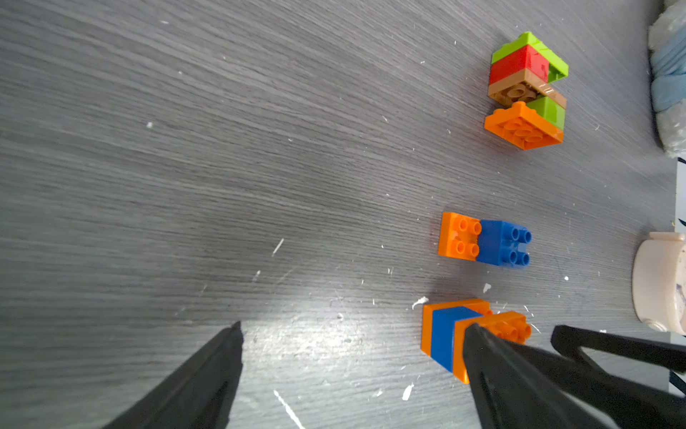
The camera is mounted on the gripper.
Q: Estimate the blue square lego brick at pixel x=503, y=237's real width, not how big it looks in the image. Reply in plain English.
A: I'd estimate 0.037 m.
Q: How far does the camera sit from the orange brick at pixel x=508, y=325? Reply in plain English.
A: Depth: 0.161 m.
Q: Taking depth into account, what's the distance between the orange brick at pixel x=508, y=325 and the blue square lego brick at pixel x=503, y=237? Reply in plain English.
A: Looks like 0.057 m.
